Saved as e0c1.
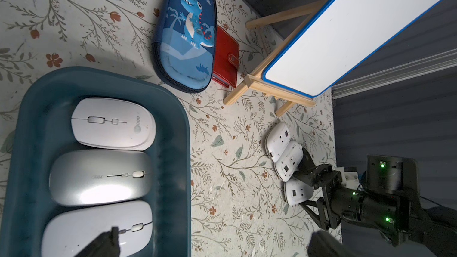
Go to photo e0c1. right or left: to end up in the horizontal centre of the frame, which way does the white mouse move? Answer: right
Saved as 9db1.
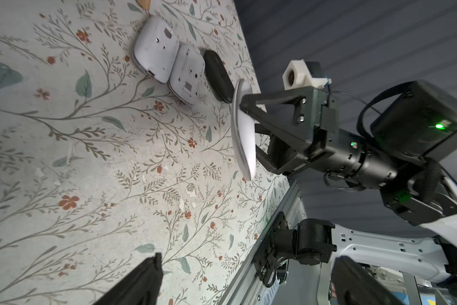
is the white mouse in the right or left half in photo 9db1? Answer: left
